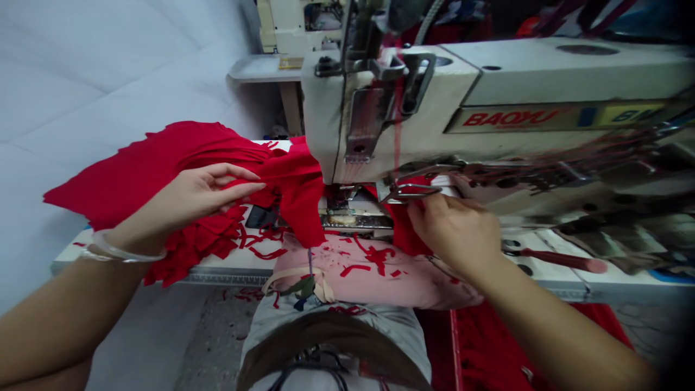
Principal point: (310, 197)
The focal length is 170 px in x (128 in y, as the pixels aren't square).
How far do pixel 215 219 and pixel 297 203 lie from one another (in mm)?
170

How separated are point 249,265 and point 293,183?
21.6cm

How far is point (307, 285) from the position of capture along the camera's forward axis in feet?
0.921

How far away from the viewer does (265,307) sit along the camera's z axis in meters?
0.401

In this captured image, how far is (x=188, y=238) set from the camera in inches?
11.90

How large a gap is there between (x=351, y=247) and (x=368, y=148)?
0.258 m

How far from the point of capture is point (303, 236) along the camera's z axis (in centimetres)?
25.4

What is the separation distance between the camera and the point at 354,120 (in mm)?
103

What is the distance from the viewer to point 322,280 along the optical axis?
0.931 ft

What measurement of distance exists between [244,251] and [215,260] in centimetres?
5.6

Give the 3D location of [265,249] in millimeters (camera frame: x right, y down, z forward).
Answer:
(-87, 133, 326)

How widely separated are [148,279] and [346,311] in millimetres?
431

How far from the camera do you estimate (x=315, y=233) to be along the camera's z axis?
0.255 meters

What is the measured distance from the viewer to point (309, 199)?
0.841ft

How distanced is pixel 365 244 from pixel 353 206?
0.109 m

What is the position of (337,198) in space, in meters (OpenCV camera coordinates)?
(0.045, 0.004, 0.284)

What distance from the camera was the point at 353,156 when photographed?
131mm

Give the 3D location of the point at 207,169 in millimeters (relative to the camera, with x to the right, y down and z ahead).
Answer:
(-121, -43, 197)
